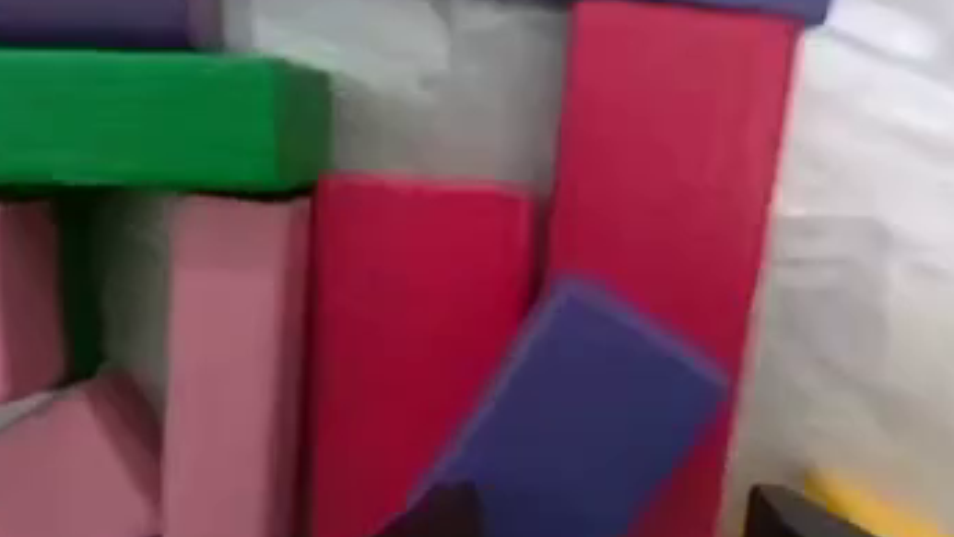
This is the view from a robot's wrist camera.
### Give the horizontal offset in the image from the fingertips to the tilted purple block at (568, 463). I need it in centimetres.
left 0.6

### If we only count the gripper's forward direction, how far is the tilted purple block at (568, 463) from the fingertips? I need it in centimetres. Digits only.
1.1

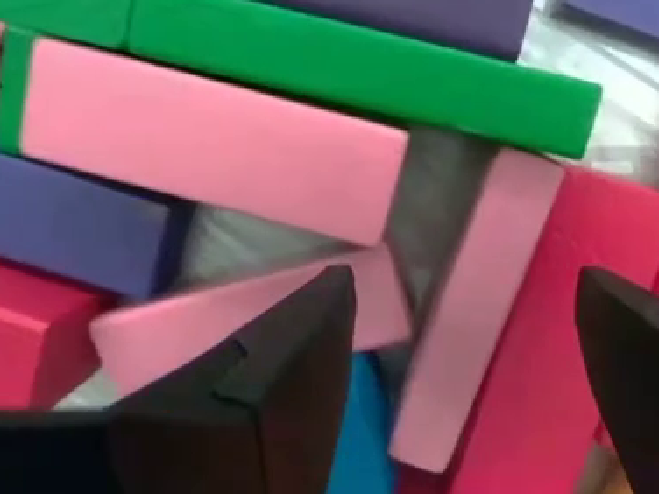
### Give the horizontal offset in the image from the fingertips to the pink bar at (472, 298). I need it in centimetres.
right 0.2

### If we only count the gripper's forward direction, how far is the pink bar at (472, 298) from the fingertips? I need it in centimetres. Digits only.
1.1

